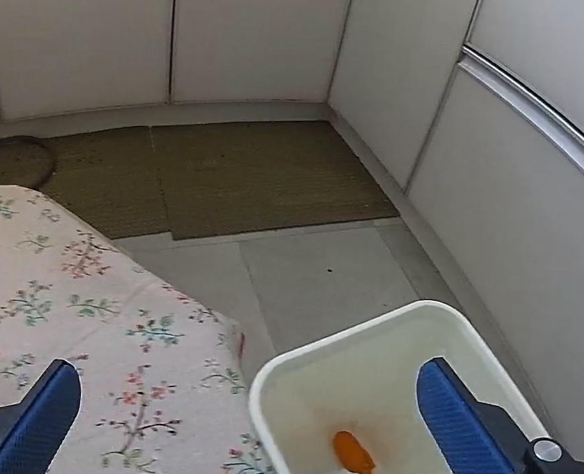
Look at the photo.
Q: How far from the camera would you say the orange scrap at (x=353, y=452) is? Tell me briefly.
A: About 0.487m from the camera.
Q: What depth does the camera see the white bin at (x=468, y=342) at? Answer in a sentence.
A: The white bin at (x=468, y=342) sits about 0.358m away.
Q: I'm wondering how far the table at (x=130, y=329) is from the orange scrap at (x=353, y=452). Tell me briefly.
A: Somewhere around 0.346m.
Q: Give me the depth of the spot at pixel (x=164, y=373). Tell me briefly.
A: 0.280m from the camera.
Q: From where this photo was taken, how far away is the spot at pixel (x=580, y=158)? Tell me briefly.
A: Looks like 0.435m.
Q: Which one is closer to the lens, the table at (x=130, y=329) or the spot at pixel (x=582, y=179), in this image? Tell me briefly.
A: The table at (x=130, y=329).
Q: Let me know the depth of the spot at pixel (x=84, y=444). Answer in a sentence.
A: The depth is 0.226m.
Q: Please compute the straight-line distance between the white bin at (x=468, y=342) and the spot at pixel (x=333, y=349). Answer in a sentence.
A: The distance is about 0.136m.
